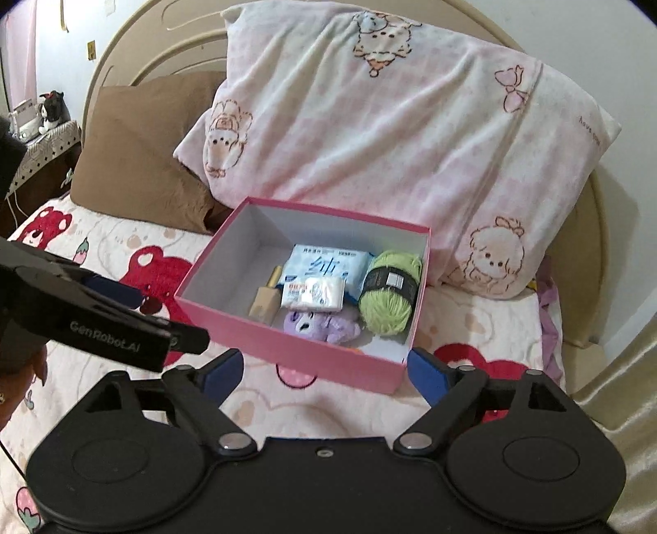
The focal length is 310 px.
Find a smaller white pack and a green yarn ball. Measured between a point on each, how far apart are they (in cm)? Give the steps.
Smaller white pack: pixel (313, 294), depth ≈ 39.3 cm
Green yarn ball: pixel (388, 294), depth ≈ 37.6 cm
Offset in the image plane ≈ 9.4 cm
Depth offset = 39.3 - 37.6 = 1.7 cm
Distance = √(offset in the image plane² + depth offset²) = √(9.4² + 1.7²) = 9.6 cm
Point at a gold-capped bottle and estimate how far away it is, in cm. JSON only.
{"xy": [267, 300], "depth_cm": 42.6}
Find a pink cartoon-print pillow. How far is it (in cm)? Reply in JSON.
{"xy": [390, 135], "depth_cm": 38.9}
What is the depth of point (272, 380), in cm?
38.6
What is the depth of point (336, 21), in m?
0.326
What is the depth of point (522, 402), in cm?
6.4
